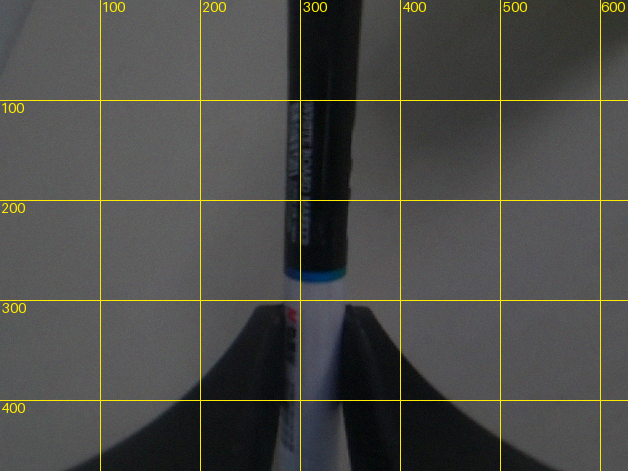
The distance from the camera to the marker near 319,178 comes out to 3.6 inches.
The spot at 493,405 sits 5.1 inches from the camera.
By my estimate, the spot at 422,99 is 5.5 inches from the camera.
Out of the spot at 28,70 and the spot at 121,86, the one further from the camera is the spot at 28,70.
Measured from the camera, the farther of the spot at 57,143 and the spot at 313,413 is the spot at 57,143.
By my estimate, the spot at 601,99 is 4.6 inches from the camera.
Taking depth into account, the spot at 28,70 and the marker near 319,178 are 8.9 inches apart.
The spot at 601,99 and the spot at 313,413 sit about 3.9 inches from each other.
